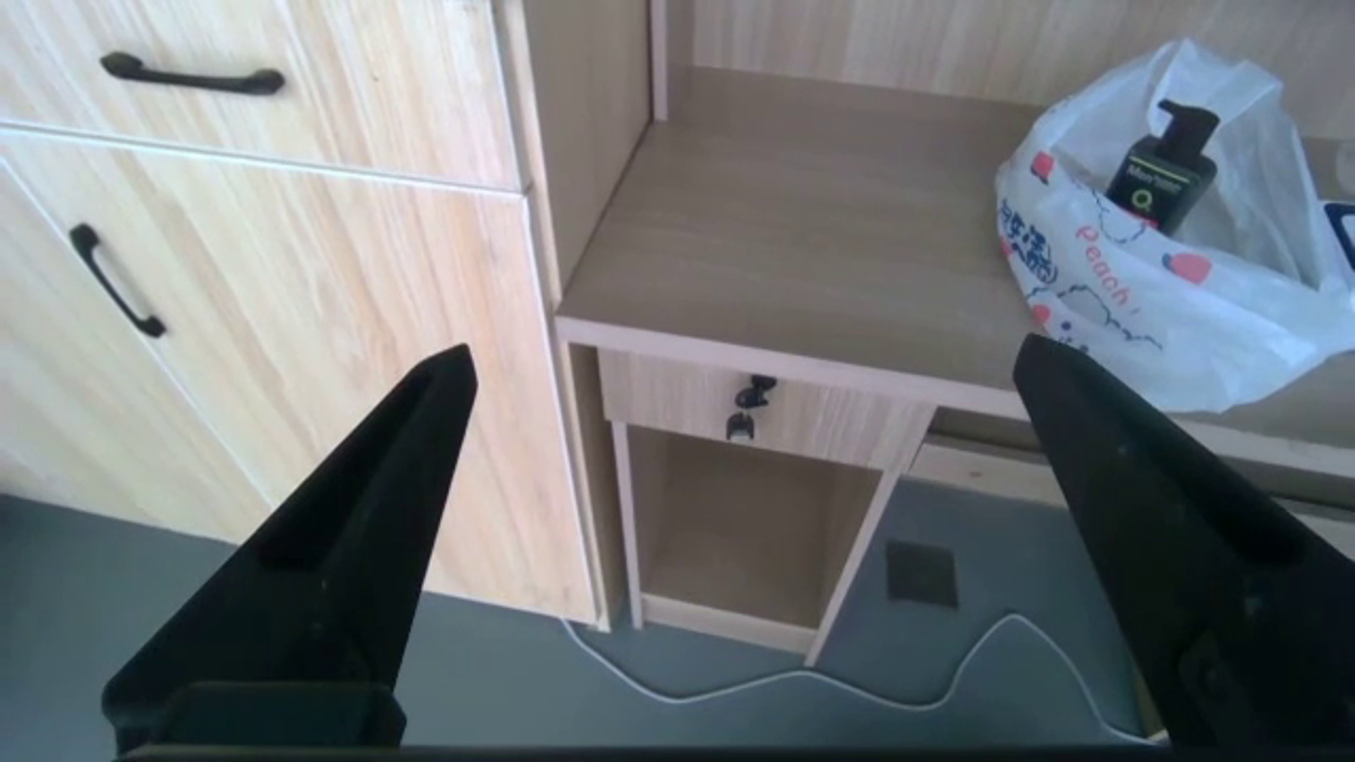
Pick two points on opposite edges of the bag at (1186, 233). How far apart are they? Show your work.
Actual size ≈ 23.2 cm
Endpoints: (1030, 304), (1310, 178)
Size in the image = √((1310 − 1030)² + (304 − 178)²) = 307 px
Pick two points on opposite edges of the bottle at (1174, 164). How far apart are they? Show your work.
Actual size ≈ 5.8 cm
Endpoints: (1139, 142), (1207, 185)
Size in the image = √((1207 − 1139)² + (185 − 142)²) = 80 px
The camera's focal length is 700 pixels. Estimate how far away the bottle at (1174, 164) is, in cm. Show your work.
Depth = focal length × actual size ÷ size in the image = 700 × 5.8 ÷ 80 = 50.8 cm
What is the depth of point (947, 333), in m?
0.535
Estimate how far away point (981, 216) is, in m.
0.625
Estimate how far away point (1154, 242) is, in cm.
46.7
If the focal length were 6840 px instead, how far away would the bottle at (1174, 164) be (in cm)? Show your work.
Depth = focal length × actual size ÷ size in the image = 6840 × 5.8 ÷ 80 = 495.9 cm
